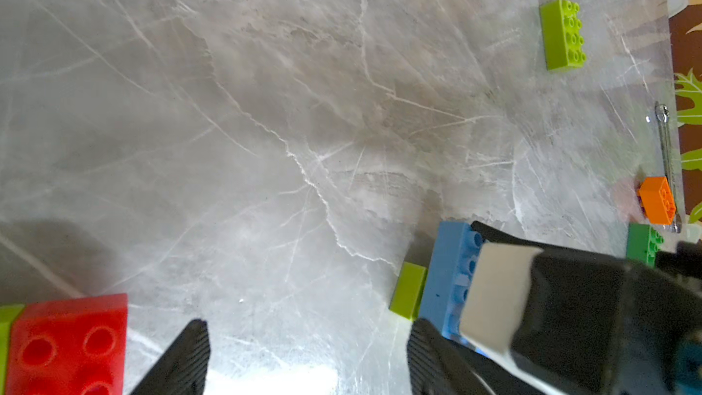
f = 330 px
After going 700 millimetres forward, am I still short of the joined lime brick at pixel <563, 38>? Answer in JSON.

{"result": false}

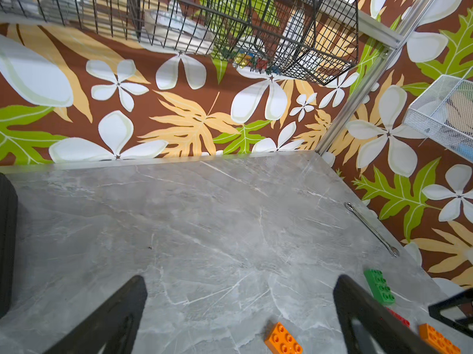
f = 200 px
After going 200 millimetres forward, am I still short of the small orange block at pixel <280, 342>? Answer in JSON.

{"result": false}

